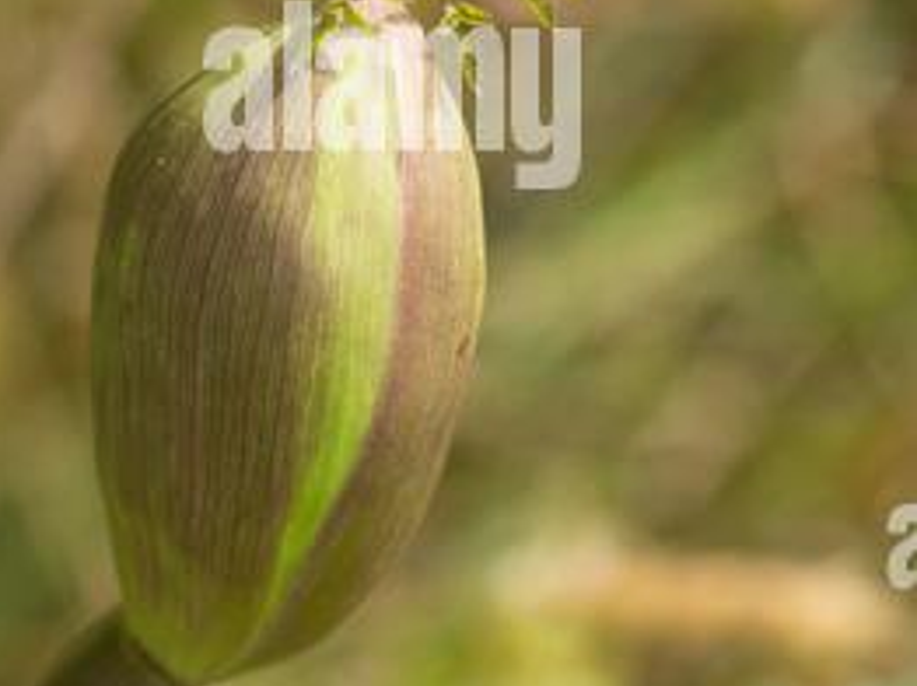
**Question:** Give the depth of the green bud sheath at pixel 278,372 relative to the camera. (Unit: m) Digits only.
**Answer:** 0.346

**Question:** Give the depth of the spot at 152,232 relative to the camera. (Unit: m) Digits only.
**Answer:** 0.349

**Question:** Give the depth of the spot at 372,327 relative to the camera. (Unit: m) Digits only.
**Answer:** 0.346

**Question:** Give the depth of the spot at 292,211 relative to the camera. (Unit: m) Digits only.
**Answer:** 0.342

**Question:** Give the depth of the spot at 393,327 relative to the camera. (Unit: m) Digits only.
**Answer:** 0.346

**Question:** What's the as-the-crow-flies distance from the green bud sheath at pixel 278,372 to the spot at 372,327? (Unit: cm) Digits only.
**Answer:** 0.8

